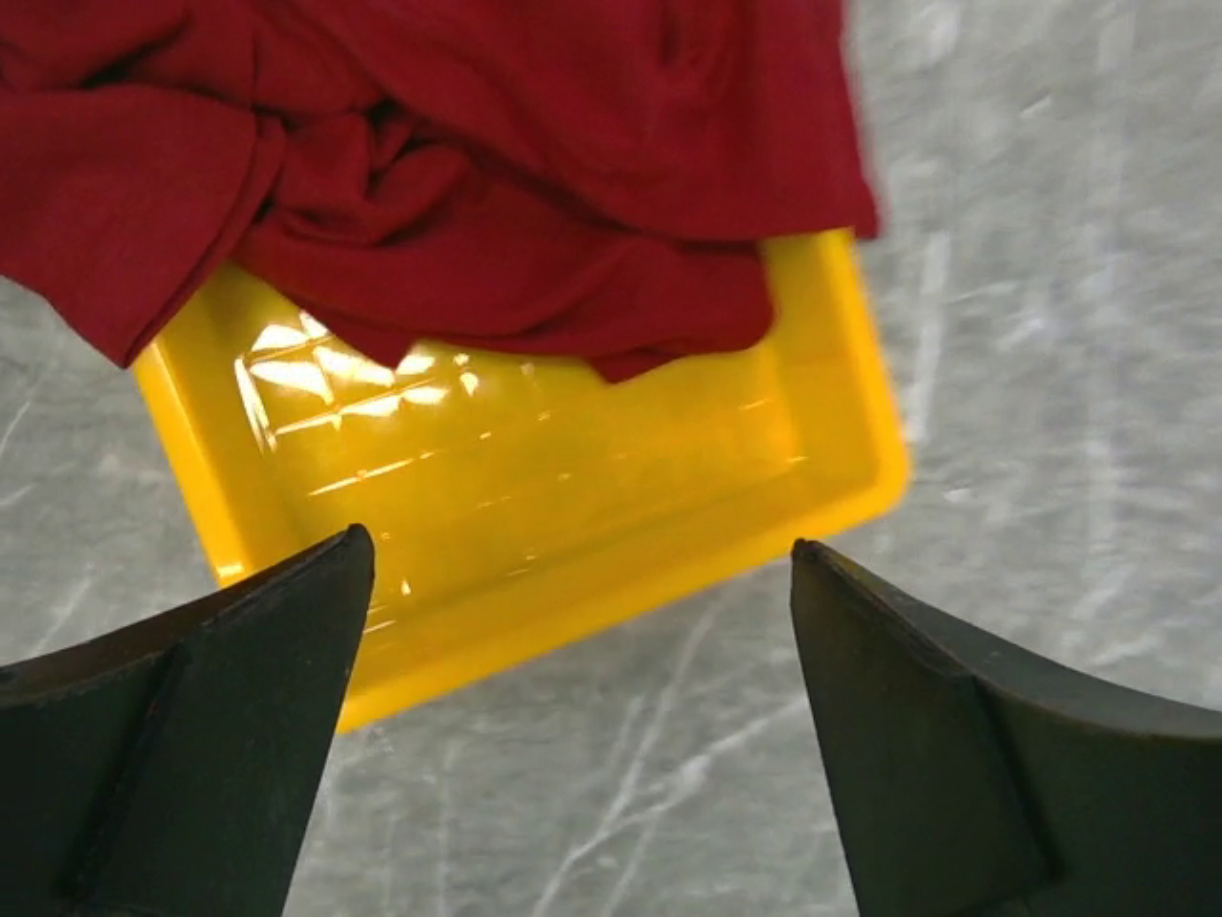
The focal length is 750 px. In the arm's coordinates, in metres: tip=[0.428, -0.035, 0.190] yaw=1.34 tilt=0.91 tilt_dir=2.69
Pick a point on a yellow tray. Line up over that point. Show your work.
Yellow tray: at (541, 505)
Going straight down, the gripper lands at: (488, 504)
Error right in the image ≈ 0.023 m
Error up in the image ≈ -0.001 m
Image right, in the arm's axes = (cos(yaw), sin(yaw)) = (cos(1.34), sin(1.34)) = (0.229, 0.973)
Image up, in the arm's axes = (-sin(yaw), cos(yaw)) = (-0.973, 0.229)
Move = error right × image right + error up × image up = 0.023 × (0.229, 0.973) + (-0.001) × (-0.973, 0.229) = (0.006, 0.022) m
New position = tip + move = (0.428, -0.035) + (0.006, 0.022) = (0.434, -0.013) m
Length of the move = √(0.006² + 0.022²) = 0.023 m
Lined up already (within 0.02 m)? 0.023 ≥ 0.02, so no
